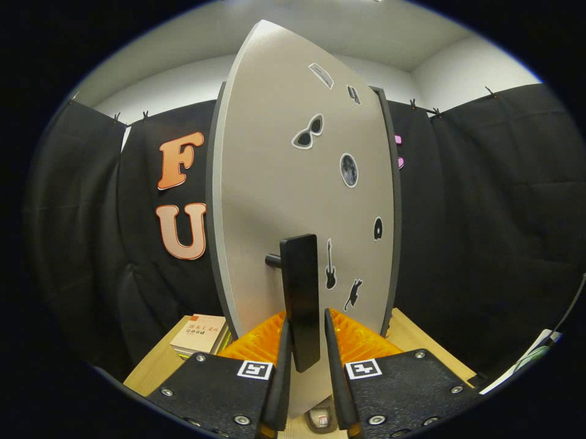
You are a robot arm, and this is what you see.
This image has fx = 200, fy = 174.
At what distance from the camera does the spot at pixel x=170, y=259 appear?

0.823 m

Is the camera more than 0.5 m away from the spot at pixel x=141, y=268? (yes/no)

Yes

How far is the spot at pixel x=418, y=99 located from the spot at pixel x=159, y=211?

1.781 m

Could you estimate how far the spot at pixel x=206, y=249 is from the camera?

0.821 m

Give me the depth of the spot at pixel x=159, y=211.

0.814 m

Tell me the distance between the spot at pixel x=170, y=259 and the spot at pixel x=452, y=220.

1.524 m

